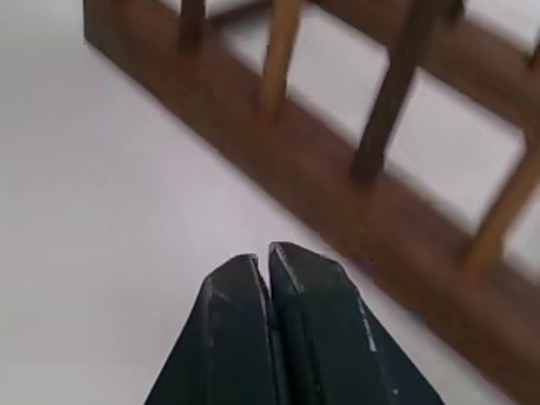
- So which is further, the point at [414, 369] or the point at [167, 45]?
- That's the point at [167, 45].
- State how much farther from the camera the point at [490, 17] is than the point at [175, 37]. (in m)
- That's about 0.091 m.
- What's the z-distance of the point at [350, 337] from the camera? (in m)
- About 0.072 m.
